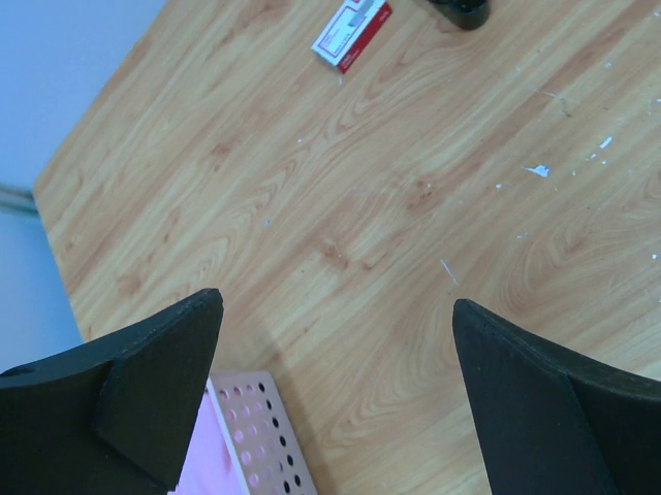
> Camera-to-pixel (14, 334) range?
46.4 cm.
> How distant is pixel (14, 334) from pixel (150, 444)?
49.7 cm.
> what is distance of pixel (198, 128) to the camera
44.5 cm.
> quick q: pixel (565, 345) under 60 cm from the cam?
Yes.
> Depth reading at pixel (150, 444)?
9.6 cm.
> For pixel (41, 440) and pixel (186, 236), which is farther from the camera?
Pixel (186, 236).
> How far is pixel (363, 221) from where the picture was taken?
33.6 cm.
